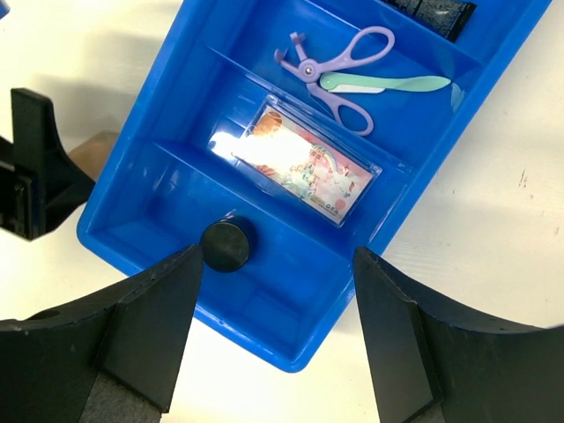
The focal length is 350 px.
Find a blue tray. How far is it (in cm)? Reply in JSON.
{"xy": [165, 185], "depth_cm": 32.1}
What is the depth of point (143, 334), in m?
0.090
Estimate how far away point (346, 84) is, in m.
0.286
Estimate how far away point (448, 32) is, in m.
0.269
